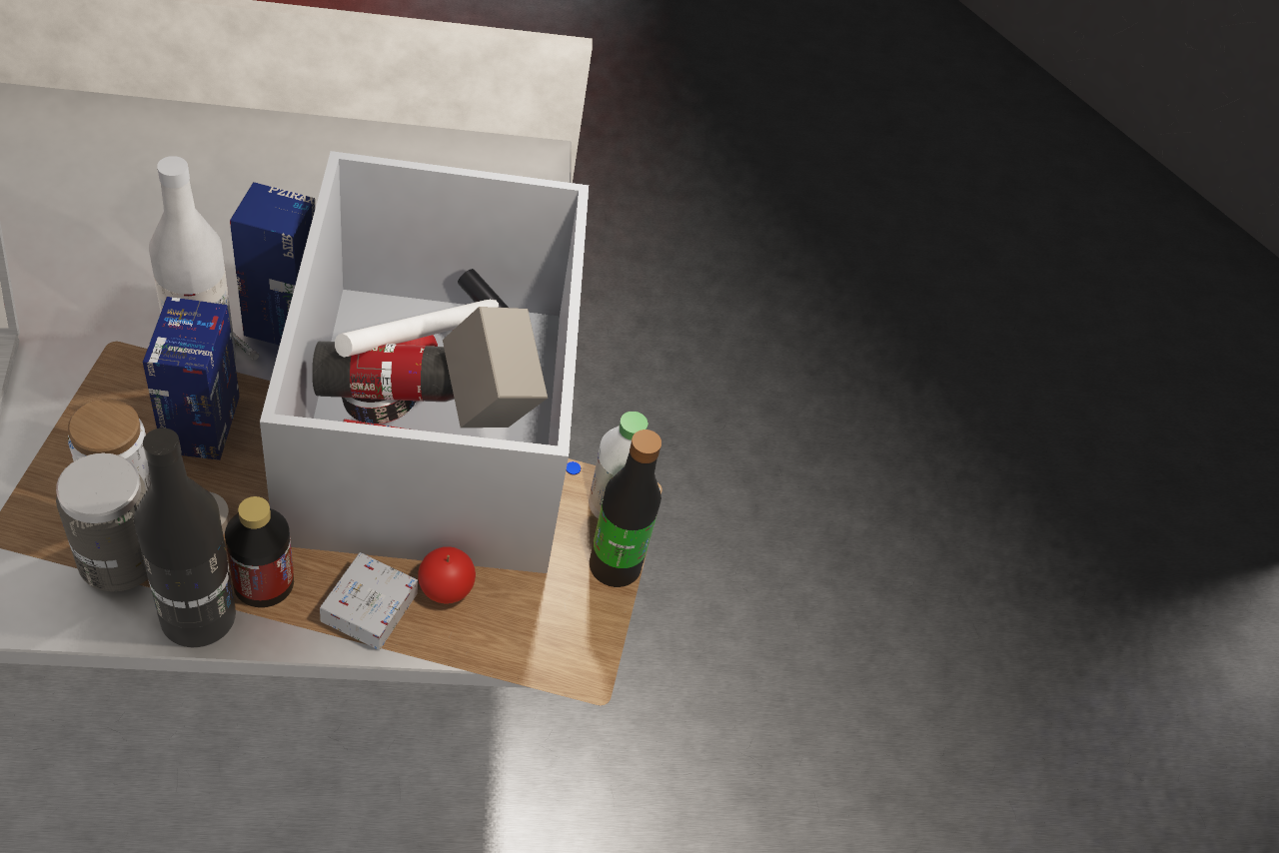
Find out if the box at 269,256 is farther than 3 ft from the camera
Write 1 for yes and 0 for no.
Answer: 1
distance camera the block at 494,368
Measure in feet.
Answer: 4.4 ft
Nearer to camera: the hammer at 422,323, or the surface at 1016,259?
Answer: the hammer at 422,323
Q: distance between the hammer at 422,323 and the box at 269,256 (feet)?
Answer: 0.6 ft
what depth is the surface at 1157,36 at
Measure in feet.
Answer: 10.4 ft
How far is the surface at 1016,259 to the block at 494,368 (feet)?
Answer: 6.5 ft
